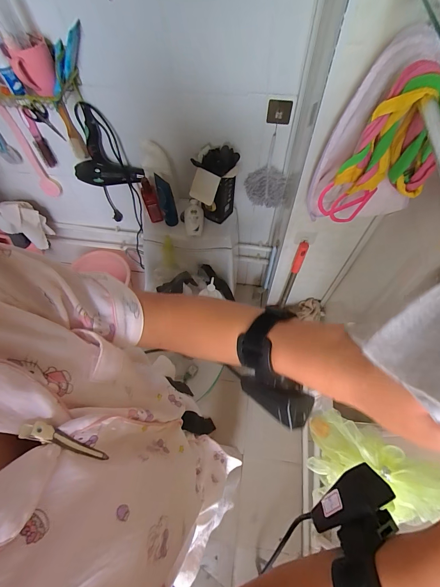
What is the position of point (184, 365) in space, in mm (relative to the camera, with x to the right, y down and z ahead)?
(-120, 248, 982)

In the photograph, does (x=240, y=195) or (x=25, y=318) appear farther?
(x=240, y=195)

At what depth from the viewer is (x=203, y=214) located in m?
1.017

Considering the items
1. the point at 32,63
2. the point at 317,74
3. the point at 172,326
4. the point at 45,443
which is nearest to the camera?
the point at 45,443

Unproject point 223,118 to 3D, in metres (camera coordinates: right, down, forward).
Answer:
(0.009, -0.516, 0.849)

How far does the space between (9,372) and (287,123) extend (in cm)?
88.1

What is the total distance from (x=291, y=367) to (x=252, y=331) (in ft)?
0.149

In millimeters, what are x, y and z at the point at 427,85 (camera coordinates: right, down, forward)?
(250, -252, 347)

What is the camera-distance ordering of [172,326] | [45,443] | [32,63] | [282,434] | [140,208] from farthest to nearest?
[282,434], [140,208], [32,63], [172,326], [45,443]

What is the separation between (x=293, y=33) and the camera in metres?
0.781

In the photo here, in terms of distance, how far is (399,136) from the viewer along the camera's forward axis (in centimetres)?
44.7

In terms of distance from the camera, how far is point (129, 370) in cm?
29.4

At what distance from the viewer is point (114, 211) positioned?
48.30 inches

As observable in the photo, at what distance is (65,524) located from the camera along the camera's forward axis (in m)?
0.181

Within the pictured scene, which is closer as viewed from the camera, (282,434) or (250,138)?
(250,138)

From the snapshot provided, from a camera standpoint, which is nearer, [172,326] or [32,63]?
[172,326]

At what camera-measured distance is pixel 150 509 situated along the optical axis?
23.7 cm

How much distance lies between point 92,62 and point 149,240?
51.6cm

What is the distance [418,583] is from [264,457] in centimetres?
126.3

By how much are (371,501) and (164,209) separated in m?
0.900

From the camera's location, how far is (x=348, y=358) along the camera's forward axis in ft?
0.628

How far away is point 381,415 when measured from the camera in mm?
172

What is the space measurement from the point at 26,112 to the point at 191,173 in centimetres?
51.3
